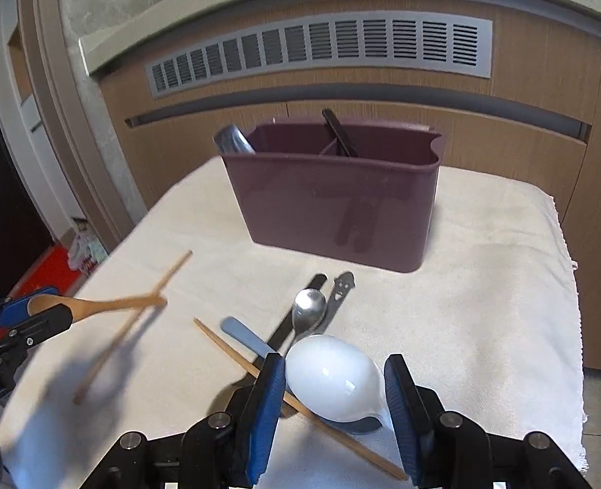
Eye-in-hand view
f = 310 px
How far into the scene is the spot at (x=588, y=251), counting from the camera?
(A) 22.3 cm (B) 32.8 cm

B

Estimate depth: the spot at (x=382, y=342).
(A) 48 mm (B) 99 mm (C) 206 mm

C

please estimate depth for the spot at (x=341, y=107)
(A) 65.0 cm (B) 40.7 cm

B

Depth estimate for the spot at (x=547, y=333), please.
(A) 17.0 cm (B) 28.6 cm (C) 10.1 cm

A

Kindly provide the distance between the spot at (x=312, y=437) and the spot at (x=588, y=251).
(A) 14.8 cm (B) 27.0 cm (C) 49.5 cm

C

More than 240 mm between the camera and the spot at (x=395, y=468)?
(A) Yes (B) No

B

